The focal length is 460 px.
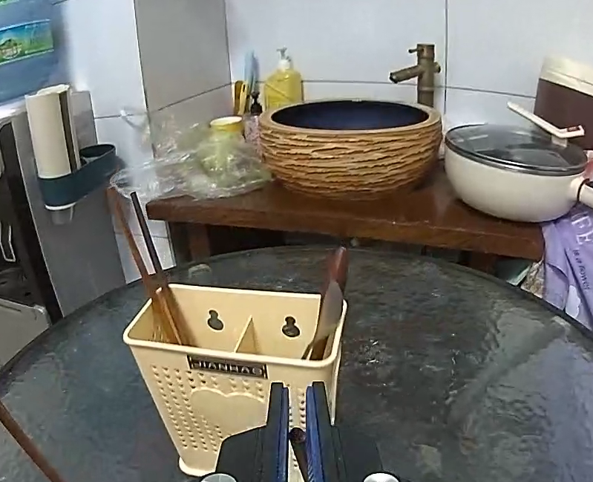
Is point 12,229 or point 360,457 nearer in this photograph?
point 360,457

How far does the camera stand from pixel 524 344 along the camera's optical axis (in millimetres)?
483

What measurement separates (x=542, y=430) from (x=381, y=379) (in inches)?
7.00

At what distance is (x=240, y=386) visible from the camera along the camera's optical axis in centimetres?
28.3

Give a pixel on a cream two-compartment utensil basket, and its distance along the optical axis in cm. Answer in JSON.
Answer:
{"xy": [220, 400], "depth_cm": 29.4}

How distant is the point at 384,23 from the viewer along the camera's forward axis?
3.481 ft

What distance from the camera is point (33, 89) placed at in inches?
32.70

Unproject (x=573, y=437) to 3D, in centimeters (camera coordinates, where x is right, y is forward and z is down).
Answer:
(27.0, 35.3, 18.4)

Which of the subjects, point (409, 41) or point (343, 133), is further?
point (409, 41)

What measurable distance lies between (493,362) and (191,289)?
1.107ft

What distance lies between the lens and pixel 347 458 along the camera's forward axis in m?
0.09

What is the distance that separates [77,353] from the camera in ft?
1.67

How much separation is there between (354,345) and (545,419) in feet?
0.76

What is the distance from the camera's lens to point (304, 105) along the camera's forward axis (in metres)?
1.08

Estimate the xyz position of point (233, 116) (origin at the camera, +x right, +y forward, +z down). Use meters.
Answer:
(-0.168, 1.195, -0.336)

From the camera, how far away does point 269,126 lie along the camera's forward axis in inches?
34.20

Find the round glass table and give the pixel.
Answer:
(517, 393)

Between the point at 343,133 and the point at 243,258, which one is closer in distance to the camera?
the point at 243,258

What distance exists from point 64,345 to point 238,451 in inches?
20.79
